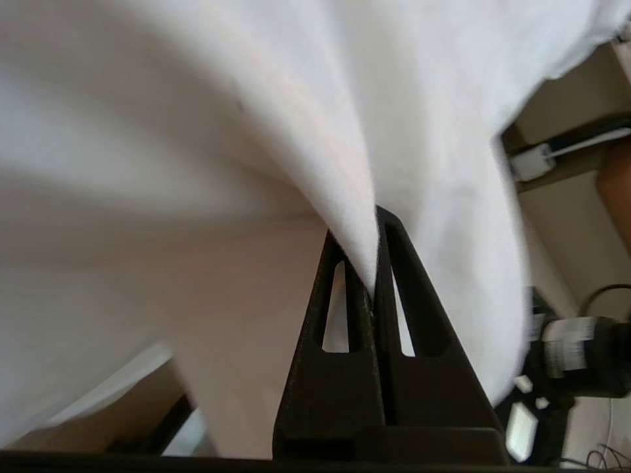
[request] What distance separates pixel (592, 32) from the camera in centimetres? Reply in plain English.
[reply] The depth is 81.7 centimeters.
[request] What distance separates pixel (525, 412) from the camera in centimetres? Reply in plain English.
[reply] The depth is 45.6 centimeters.
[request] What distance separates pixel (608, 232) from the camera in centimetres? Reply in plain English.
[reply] The depth is 130.5 centimeters.
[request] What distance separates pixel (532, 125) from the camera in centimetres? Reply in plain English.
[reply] The depth is 145.1 centimeters.
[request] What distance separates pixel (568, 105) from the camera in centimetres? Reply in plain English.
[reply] The depth is 134.0 centimeters.
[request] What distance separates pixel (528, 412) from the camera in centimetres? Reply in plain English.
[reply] The depth is 45.7 centimeters.
